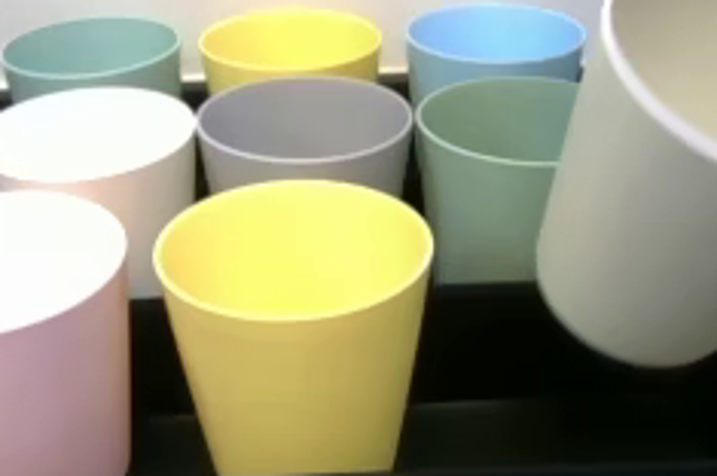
Question: Give your best guess for how wide the yellow cup at (294, 257) is.
Answer: Around 0.063m, I'd say.

Question: What's the distance to the yellow cup at (294, 257) from the camera position?
Answer: Looks like 0.300m.

